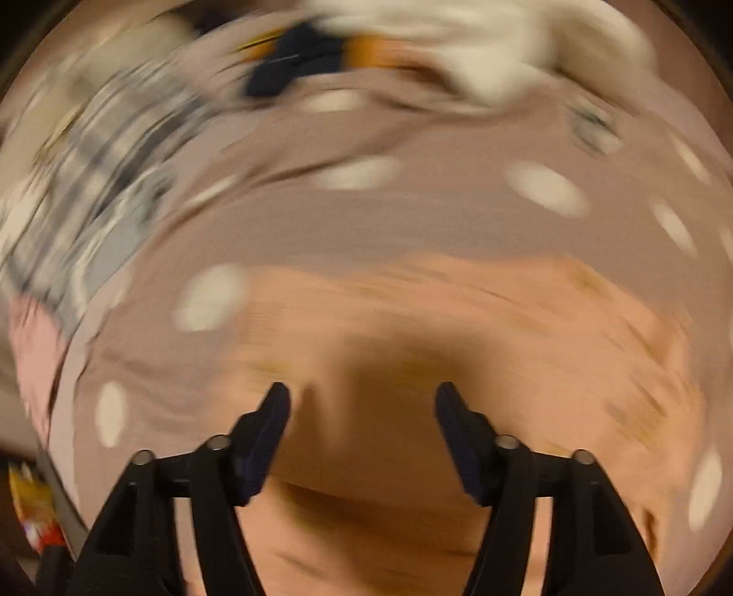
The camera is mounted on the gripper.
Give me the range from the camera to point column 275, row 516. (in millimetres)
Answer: Close to 107 mm.
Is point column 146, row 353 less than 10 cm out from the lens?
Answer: no
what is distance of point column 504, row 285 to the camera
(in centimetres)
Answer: Maybe 13.9 cm.
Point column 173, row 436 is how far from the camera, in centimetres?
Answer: Roughly 14.1 cm.
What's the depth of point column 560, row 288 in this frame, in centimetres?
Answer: The depth is 13.4 cm.
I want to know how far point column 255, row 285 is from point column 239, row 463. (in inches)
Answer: Best guess: 5.1 in.
